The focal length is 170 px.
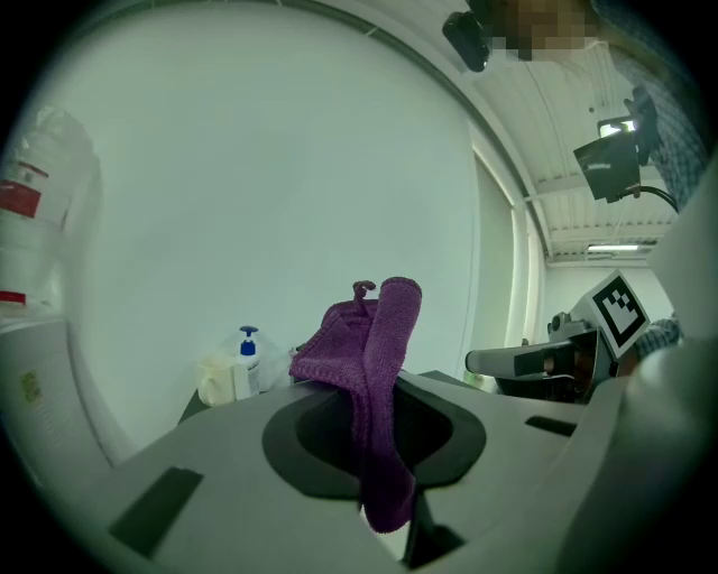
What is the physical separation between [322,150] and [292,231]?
26.6 centimetres

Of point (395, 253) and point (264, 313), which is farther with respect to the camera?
point (395, 253)

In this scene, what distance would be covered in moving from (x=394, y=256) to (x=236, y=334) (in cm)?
49.2

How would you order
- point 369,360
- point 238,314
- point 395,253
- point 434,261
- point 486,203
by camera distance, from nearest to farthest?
point 369,360 → point 238,314 → point 395,253 → point 434,261 → point 486,203

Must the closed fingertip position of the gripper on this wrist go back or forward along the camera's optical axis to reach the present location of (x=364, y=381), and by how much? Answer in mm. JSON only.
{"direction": "back", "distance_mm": 31}

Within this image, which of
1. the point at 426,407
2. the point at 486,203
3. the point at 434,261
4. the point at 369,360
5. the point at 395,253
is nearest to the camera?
the point at 426,407

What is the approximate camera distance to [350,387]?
75 millimetres

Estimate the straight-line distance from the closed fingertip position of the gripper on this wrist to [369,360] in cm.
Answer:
3.0

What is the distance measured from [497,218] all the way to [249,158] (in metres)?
2.03

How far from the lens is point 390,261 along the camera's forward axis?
1.747ft

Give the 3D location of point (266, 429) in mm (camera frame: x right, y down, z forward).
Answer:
(-33, 49, 44)

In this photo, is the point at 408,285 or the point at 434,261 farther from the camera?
the point at 434,261

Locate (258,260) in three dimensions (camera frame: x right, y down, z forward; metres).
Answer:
(-0.235, -0.062, 0.350)

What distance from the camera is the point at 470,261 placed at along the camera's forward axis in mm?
784

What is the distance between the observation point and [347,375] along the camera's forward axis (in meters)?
0.08

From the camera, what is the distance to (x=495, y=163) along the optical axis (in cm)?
122.2

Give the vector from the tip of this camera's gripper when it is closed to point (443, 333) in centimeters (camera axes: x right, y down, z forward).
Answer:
(35.5, 15.0, 58.3)

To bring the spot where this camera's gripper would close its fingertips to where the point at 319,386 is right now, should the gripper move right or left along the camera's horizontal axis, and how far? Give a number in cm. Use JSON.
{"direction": "left", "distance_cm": 2.9}

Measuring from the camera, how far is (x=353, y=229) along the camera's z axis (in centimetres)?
46.5

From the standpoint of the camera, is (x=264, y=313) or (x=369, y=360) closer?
(x=369, y=360)

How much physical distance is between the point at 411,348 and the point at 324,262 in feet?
1.43

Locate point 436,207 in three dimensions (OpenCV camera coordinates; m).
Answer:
(0.318, -0.337, 0.643)

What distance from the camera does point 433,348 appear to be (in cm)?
66.4

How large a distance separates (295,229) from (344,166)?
251 millimetres

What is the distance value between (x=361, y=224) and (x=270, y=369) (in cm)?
46.1

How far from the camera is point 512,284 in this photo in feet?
5.49

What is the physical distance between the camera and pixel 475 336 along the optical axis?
3.828ft
